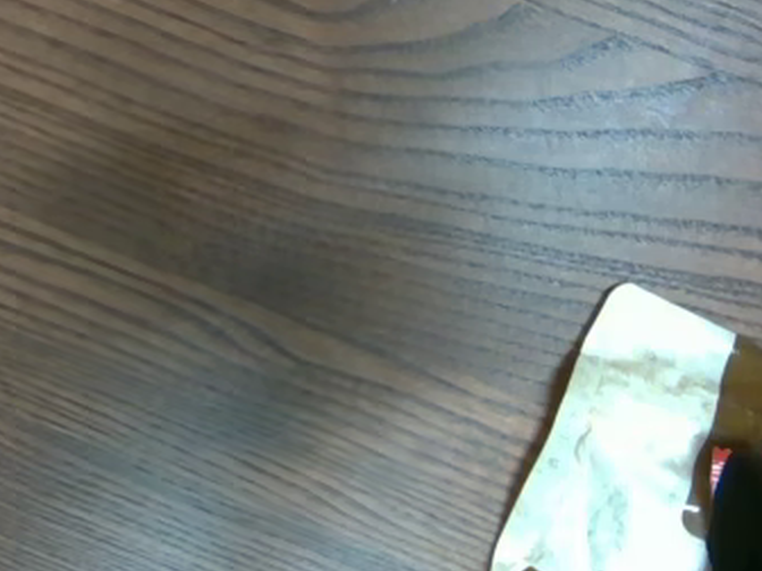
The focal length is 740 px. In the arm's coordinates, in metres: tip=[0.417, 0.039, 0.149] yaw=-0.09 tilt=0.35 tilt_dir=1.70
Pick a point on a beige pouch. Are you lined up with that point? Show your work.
Beige pouch: at (681, 390)
Going straight down, the gripper lands at: (343, 281)
Offset right in the picture ≈ 0.111 m
Offset up in the picture ≈ -0.033 m
Picture right, in the arm's axes = (cos(yaw), sin(yaw)) = (cos(-0.09), sin(-0.09)) = (0.996, -0.090)
Picture up, in the arm's axes = (-sin(yaw), cos(yaw)) = (0.090, 0.996)
Move = offset right × picture right + offset up × picture up = 0.111 × (0.996, -0.090) + (-0.033) × (0.090, 0.996) = (0.108, -0.043) m
Goal = tip + move = (0.417, 0.039) + (0.108, -0.043) = (0.525, -0.004) m
Distance to move = √(0.108² + (-0.043)²) = 0.116 m
Lined up (within 0.02 m)? 0.116 ≥ 0.02, so no
